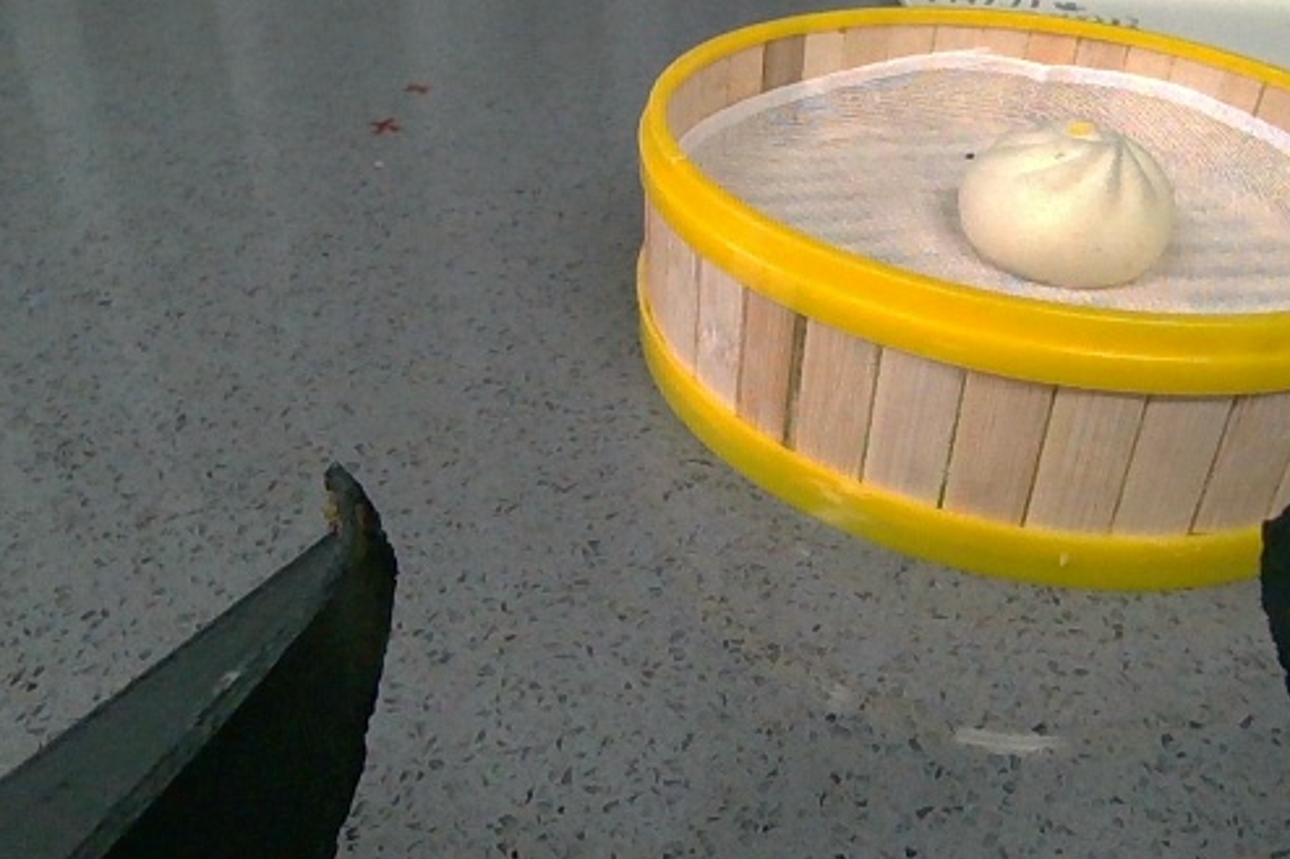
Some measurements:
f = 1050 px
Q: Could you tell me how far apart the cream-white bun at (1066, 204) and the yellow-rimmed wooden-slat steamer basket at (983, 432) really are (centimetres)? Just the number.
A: 8.9
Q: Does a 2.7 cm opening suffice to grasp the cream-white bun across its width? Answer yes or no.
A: no
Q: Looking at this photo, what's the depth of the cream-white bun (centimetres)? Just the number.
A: 26.9
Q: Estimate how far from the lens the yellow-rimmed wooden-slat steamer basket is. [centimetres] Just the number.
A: 20.7
